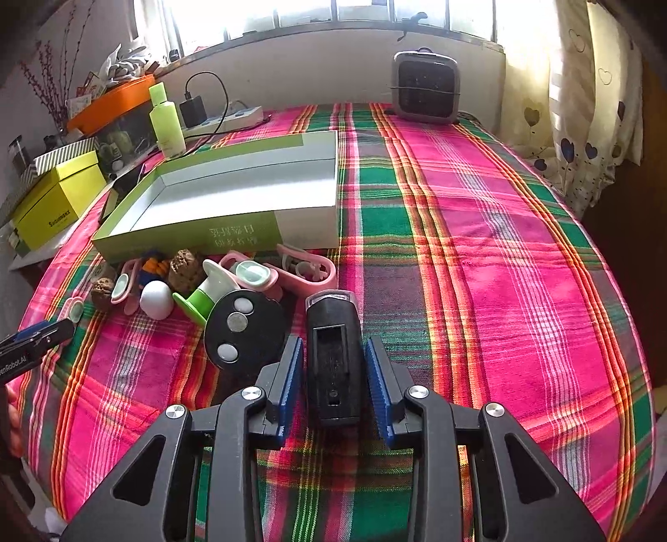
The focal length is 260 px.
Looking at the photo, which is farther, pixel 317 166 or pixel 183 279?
pixel 317 166

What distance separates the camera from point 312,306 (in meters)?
0.123

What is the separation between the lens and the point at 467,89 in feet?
1.499

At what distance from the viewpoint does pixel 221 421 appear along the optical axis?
2.40 inches

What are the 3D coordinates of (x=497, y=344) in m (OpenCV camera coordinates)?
(0.095, 0.036, 0.121)

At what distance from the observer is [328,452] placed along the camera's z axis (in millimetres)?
97

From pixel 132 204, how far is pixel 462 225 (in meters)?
0.345

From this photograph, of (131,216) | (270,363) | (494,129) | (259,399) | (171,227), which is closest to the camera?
(259,399)

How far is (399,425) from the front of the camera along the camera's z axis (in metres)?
0.064

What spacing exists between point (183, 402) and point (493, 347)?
0.578 feet

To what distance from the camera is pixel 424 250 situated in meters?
0.169

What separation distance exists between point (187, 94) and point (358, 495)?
671 mm

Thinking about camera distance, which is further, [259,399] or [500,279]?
[500,279]

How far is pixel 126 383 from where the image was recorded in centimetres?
11.9

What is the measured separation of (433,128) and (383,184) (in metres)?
0.235

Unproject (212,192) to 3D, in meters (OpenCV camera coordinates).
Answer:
(-0.130, -0.096, 0.248)

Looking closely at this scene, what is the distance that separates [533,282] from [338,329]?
0.481ft

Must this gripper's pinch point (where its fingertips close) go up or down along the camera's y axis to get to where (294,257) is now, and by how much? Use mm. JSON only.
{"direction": "up", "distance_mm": 50}

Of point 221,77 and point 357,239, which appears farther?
point 221,77

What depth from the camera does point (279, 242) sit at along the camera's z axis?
0.172 meters

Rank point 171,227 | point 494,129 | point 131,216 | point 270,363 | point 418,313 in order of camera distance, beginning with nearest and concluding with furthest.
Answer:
1. point 270,363
2. point 418,313
3. point 171,227
4. point 131,216
5. point 494,129

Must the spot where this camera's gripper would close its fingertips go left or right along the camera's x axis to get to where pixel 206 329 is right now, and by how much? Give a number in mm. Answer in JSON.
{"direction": "left", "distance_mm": 64}

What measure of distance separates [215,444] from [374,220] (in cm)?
17.9

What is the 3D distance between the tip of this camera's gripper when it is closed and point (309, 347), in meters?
0.023

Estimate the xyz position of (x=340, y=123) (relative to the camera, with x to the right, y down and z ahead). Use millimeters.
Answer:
(15, -259, 369)

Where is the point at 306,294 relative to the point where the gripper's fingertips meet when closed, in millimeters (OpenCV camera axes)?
(-15, -29, 14)

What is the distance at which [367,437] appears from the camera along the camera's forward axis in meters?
0.100
